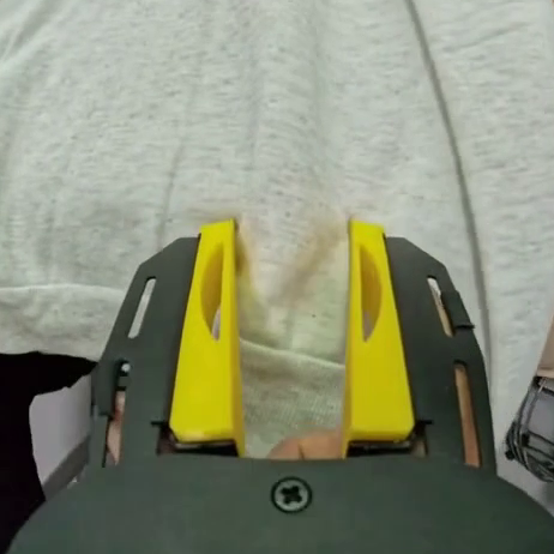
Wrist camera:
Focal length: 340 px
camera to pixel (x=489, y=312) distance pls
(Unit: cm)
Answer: 14.6 cm
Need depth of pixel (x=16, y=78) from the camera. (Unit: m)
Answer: 0.192 m
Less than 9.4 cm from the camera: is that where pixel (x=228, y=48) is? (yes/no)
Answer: no
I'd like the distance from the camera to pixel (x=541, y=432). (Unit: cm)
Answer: 66.3 cm
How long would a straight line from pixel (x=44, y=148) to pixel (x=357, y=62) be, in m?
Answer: 0.216 m
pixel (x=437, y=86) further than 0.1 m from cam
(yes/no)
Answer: yes
